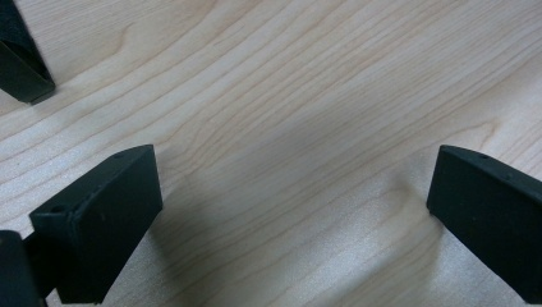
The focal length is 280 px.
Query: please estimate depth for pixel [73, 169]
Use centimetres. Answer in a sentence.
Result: Measured from the camera, pixel [73, 169] is 9.8 cm away.
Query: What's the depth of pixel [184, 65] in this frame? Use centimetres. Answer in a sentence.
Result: The distance between the lens and pixel [184, 65] is 12.0 cm.
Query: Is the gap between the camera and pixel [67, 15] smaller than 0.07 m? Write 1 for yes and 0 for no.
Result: 0
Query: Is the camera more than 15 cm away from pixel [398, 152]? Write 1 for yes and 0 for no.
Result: 0
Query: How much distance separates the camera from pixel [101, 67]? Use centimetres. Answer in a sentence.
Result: The estimated depth of pixel [101, 67] from the camera is 11.8 cm.
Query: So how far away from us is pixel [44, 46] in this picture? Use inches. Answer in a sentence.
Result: Relative to the camera, pixel [44, 46] sits at a depth of 4.8 in.
